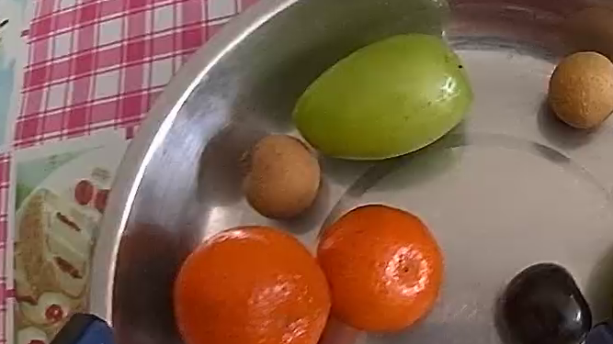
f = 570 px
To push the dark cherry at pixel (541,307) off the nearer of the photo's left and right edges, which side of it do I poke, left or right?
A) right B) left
B) left
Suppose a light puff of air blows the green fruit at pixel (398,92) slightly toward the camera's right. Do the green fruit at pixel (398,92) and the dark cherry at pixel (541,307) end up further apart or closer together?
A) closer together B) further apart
A) closer together
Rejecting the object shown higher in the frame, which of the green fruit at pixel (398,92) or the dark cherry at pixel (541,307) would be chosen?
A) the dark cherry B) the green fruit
A) the dark cherry
